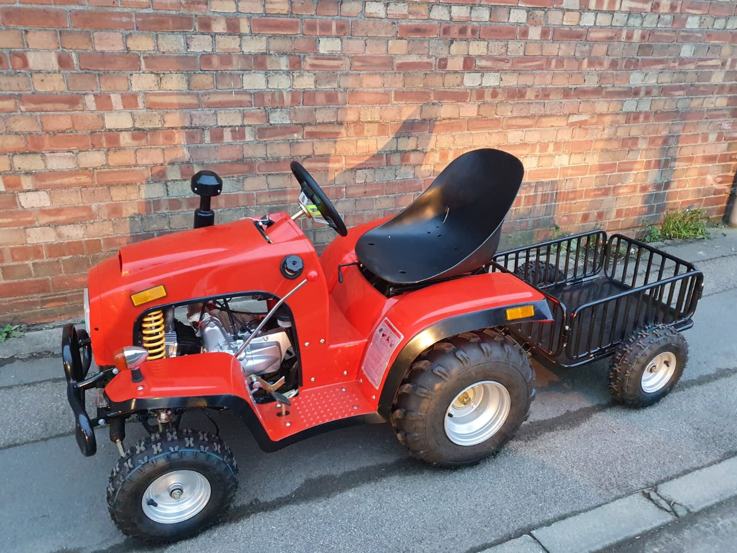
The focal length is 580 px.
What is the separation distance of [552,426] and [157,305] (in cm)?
221

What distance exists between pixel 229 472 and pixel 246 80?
8.86 ft

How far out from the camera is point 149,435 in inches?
117

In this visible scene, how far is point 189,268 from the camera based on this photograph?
2502 mm

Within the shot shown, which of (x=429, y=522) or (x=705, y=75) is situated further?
(x=705, y=75)

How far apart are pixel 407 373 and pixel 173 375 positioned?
105 cm

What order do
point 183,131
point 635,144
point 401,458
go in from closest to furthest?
point 401,458, point 183,131, point 635,144

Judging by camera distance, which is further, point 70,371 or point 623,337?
point 623,337

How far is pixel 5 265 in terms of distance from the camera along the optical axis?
393 centimetres

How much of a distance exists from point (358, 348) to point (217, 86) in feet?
7.32

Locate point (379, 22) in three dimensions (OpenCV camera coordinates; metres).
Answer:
(0.08, -1.84, 4.21)

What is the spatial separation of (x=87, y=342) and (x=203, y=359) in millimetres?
699

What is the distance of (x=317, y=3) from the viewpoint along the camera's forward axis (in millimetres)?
3997

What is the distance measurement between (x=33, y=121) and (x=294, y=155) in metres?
1.71

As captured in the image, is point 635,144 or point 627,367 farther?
point 635,144

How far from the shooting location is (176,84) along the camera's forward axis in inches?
152

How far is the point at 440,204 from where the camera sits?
3.39m

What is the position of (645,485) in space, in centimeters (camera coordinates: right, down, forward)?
(135, 102, 287)

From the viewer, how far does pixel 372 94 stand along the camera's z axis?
439cm

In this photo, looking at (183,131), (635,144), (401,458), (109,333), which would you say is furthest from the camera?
(635,144)

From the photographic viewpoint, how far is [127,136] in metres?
3.88

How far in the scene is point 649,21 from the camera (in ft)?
17.0

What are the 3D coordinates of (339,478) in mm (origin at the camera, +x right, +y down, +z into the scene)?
(-142, 994, 2868)
